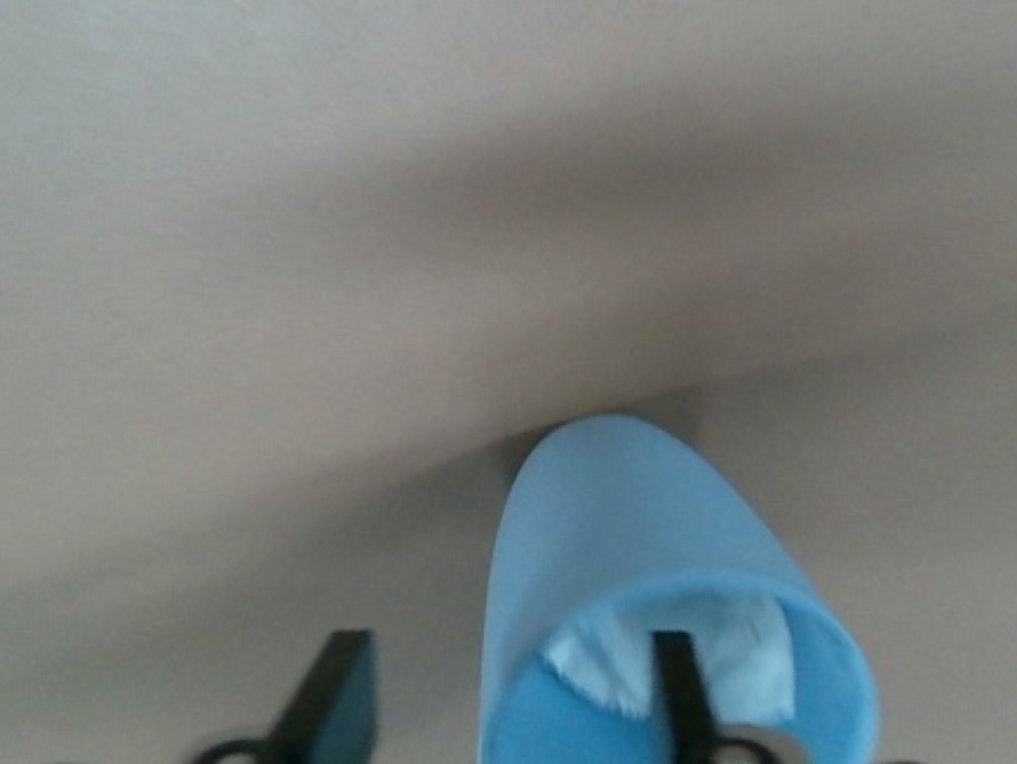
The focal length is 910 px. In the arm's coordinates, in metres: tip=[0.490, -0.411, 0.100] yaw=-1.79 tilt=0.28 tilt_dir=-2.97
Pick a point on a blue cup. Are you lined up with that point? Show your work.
Blue cup: at (618, 523)
Where the gripper would land: (507, 660)
Error right in the image ≈ 0.025 m
Error up in the image ≈ 0.013 m
Image right, in the arm's axes = (cos(yaw), sin(yaw)) = (cos(-1.79), sin(-1.79)) = (-0.217, -0.976)
Image up, in the arm's axes = (-sin(yaw), cos(yaw)) = (0.976, -0.217)
Move = error right × image right + error up × image up = 0.025 × (-0.217, -0.976) + 0.013 × (0.976, -0.217) = (0.007, -0.027) m
Goal = tip + move = (0.490, -0.411) + (0.007, -0.027) = (0.497, -0.438) m
Distance to move = √(0.007² + (-0.027)²) = 0.028 m
Lined up (within 0.02 m)? 0.028 ≥ 0.02, so no
